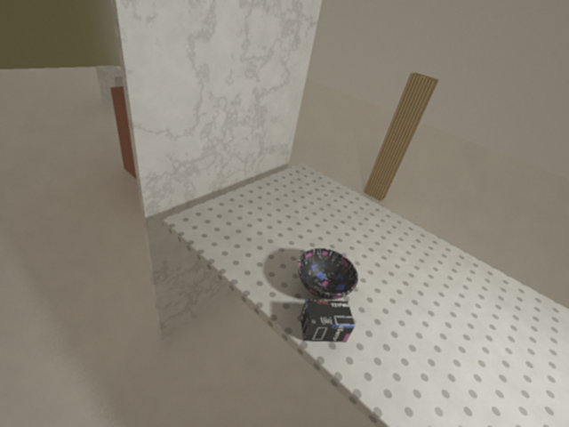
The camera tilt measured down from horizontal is 36°.
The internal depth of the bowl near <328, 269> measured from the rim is 5.6 cm.
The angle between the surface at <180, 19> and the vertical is 0°.
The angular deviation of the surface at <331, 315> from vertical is 90°.
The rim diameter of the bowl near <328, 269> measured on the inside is 13.2 cm.
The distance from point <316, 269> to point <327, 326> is 18.1 cm.
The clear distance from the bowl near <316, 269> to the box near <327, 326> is 1.0 cm.
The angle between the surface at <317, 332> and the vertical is 0°.
